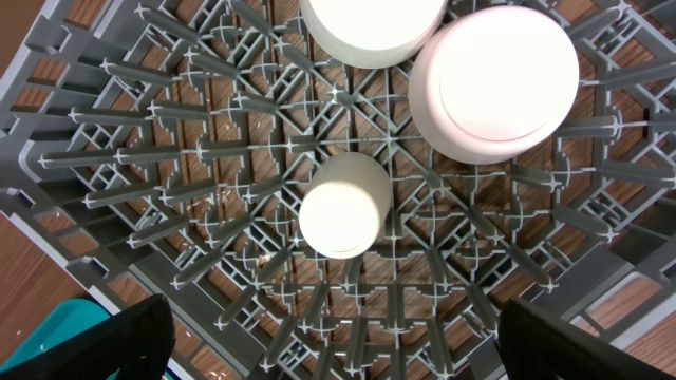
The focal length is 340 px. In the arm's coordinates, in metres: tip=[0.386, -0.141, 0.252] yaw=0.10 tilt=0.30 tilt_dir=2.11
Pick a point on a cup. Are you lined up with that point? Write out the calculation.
Cup: pixel (493, 82)
Where the gripper would land: (363, 207)
Gap right in the picture ≈ 0.084 m
Gap up in the picture ≈ 0.083 m
Picture right, in the arm's axes = (cos(yaw), sin(yaw)) = (cos(0.10), sin(0.10)) = (0.995, 0.100)
Picture up, in the arm's axes = (-sin(yaw), cos(yaw)) = (-0.100, 0.995)
Move = gap right × picture right + gap up × picture up = 0.084 × (0.995, 0.100) + 0.083 × (-0.100, 0.995) = (0.075, 0.091) m
New position = tip + move = (0.386, -0.141) + (0.075, 0.091) = (0.461, -0.050) m
Length of the move = √(0.075² + 0.091²) = 0.118 m
Lined up (within 0.02 m)? 0.118 ≥ 0.02, so no
